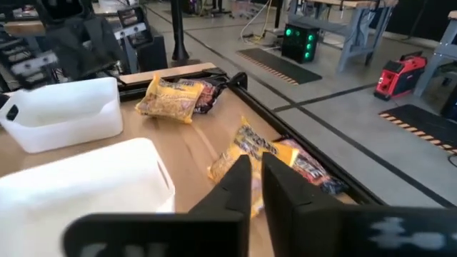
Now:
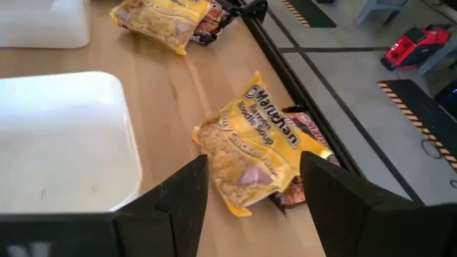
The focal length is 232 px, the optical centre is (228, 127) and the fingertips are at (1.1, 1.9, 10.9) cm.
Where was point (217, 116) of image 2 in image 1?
[221, 153]
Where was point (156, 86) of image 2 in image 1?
[174, 147]
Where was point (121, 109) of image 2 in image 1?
[154, 161]
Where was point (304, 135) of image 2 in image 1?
[281, 147]
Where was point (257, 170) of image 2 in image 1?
[255, 180]
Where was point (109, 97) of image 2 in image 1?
[146, 153]
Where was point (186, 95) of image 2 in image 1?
[197, 148]
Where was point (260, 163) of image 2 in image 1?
[256, 174]
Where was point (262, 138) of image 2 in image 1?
[254, 158]
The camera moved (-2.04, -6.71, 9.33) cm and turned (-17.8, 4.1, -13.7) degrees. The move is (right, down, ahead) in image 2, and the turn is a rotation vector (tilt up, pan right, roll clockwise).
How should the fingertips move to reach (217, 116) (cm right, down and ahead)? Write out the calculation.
In image 1: (221, 153)
Lens distortion: small
Corrected for the turn = (221, 153) rotated by (17.8, -4.1, 13.7) degrees = (207, 76)
Parallax in y = 76 − 116 = -40 px
Pixels from centre = 76 − 127 = -51 px
Depth = (focal length × move down − pixels from centre × move ahead) / parallax = (232 × (-6.71) − (-51) × 9.33) / (-40) = (-1556.72 − (-475.83)) / (-40) = -1080.89 / (-40) = 27.0 cm
Right of the camera = (x − centre x) × depth / focal length = (217 − 228) × 27.0 / 232 = -1.3 cm
Down from the camera = (y − centre y) × depth / focal length = (116 − 127) × 27.0 / 232 = -1.3 cm
From the fingertips = (right, down, depth) − fingertips = (-1.3, -1.3, 27.0) − (1.1, 1.9, 10.9) = (-2.4, -3.2, 16.1) cm
Is that point where the fingertips would close? no
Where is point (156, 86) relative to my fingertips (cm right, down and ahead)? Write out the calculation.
In image 1: (174, 147)
Lens distortion: small
Corrected for the turn = (174, 147) rotated by (17.8, -4.1, 13.7) degrees = (160, 58)
Parallax in y = 58 − 86 = -28 px
Pixels from centre = 58 − 127 = -69 px
Depth = (focal length × move down − pixels from centre × move ahead) / parallax = (232 × (-6.71) − (-69) × 9.33) / (-28) = (-1556.72 − (-643.77)) / (-28) = -912.95 / (-28) = 32.6 cm
Right of the camera = (x − centre x) × depth / focal length = (156 − 228) × 32.6 / 232 = -10.1 cm
Down from the camera = (y − centre y) × depth / focal length = (86 − 127) × 32.6 / 232 = -5.8 cm
From the fingertips = (right, down, depth) − fingertips = (-10.1, -5.8, 32.6) − (1.1, 1.9, 10.9) = (-11.2, -7.7, 21.7) cm
Is that point where the fingertips would close? no
